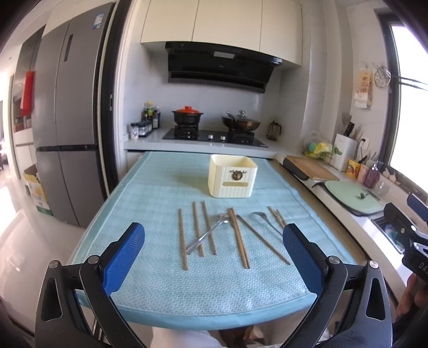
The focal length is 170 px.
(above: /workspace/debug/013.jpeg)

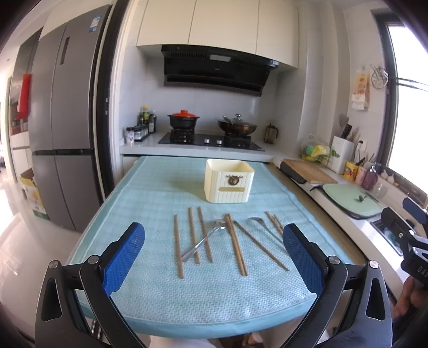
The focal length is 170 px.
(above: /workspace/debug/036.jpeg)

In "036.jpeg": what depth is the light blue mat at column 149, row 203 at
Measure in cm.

53.7 centimetres.

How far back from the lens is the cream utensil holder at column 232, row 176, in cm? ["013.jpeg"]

56.7 centimetres.

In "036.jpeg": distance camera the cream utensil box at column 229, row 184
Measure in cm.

56.4 centimetres.

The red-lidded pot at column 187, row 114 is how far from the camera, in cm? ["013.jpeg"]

113.3 centimetres.

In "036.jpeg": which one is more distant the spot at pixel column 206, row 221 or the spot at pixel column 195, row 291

The spot at pixel column 206, row 221.

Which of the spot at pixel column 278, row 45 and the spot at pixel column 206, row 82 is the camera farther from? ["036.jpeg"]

The spot at pixel column 206, row 82.

